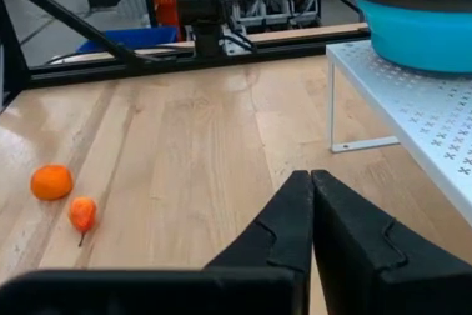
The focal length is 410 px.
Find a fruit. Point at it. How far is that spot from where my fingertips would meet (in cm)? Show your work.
Where the fingertips would meet: at (307, 187), depth ≈ 10.9 cm
Fruit: at (50, 181), depth ≈ 45.9 cm
Ahead = object depth - fingertip depth = 45.9 - 10.9 = 35.0 cm
Right of the fingertips ≈ -25.8 cm
Down from the fingertips ≈ 5.4 cm
Total distance = √(ahead² + right² + down²) = √(35.0² + (-25.8)² + 5.4²) = 43.8 cm
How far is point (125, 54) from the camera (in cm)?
78.1
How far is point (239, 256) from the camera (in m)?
0.062
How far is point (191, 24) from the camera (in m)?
0.766
